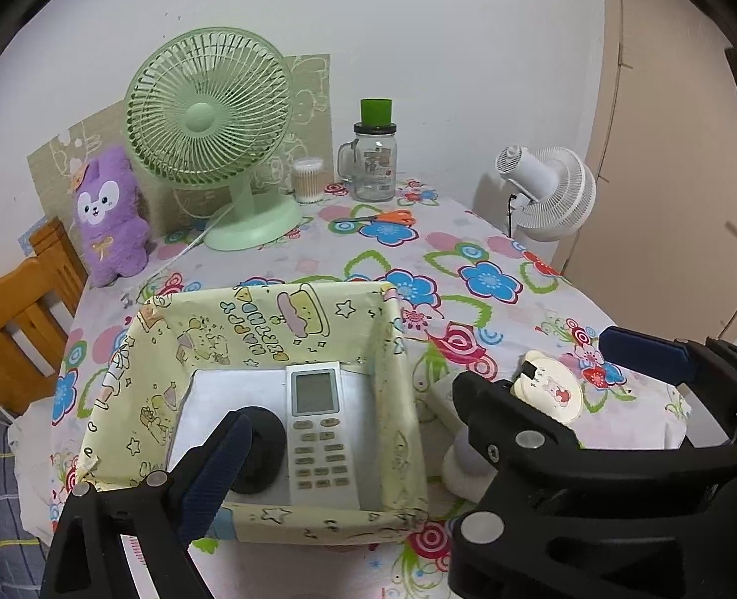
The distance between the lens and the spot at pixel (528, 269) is 39cm.
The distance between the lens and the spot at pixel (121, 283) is 39cm.
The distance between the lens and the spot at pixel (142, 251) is 40cm.
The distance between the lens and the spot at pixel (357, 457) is 20cm.
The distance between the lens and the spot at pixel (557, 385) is 24cm.
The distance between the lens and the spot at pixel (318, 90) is 48cm.
